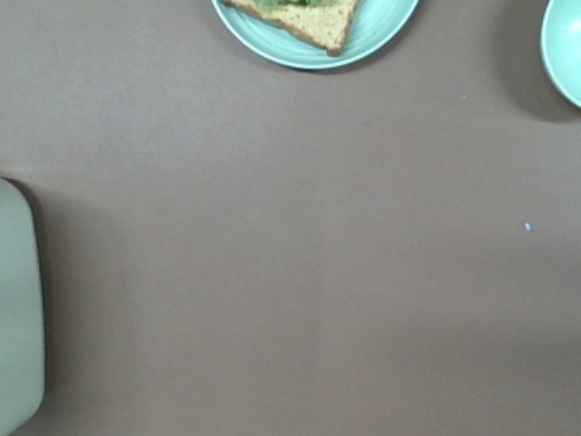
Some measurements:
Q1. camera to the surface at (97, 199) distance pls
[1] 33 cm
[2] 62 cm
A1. 2

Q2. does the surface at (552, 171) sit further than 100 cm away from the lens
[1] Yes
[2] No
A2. 2

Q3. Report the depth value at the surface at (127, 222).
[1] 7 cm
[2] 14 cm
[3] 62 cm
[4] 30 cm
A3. 3

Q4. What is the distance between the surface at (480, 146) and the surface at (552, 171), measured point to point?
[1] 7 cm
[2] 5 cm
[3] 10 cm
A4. 1

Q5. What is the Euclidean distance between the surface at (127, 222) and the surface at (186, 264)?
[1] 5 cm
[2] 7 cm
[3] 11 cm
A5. 2

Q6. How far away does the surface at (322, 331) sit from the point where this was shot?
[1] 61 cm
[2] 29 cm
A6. 1

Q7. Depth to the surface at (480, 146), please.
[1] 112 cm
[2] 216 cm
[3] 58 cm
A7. 3

